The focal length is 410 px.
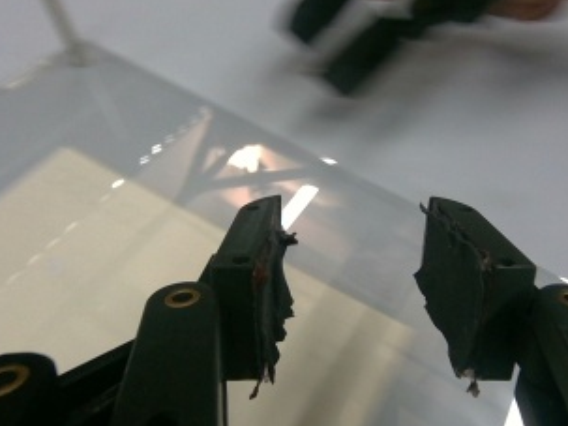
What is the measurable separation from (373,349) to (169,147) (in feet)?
0.460

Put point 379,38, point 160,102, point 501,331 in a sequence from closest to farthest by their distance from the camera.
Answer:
point 501,331, point 379,38, point 160,102

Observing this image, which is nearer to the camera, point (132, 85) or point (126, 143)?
point (126, 143)

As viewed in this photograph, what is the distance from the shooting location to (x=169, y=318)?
67mm

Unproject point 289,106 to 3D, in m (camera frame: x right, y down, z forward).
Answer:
(0.004, -0.060, 0.228)

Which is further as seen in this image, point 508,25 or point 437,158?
point 508,25

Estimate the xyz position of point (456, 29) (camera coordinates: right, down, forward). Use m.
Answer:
(0.117, -0.125, 0.268)

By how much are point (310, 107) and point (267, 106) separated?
0.079ft

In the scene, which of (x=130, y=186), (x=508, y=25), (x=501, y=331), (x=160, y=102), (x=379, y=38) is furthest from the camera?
(x=508, y=25)

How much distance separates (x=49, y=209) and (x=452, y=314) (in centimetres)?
18.1

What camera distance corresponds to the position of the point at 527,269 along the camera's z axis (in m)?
0.068

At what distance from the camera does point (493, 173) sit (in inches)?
7.61

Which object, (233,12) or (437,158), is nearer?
(437,158)

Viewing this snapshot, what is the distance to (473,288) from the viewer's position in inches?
2.91

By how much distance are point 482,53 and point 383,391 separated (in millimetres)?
220

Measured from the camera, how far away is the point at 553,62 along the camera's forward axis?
0.799 feet

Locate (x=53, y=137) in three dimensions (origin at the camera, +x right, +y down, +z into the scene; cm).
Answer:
(-11.9, -3.9, 22.1)

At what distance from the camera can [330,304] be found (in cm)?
15.8

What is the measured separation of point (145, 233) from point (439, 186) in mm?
137

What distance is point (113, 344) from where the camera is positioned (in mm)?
154

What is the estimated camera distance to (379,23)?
0.169m

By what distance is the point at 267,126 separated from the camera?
8.63 inches

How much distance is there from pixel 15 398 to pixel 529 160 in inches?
8.65
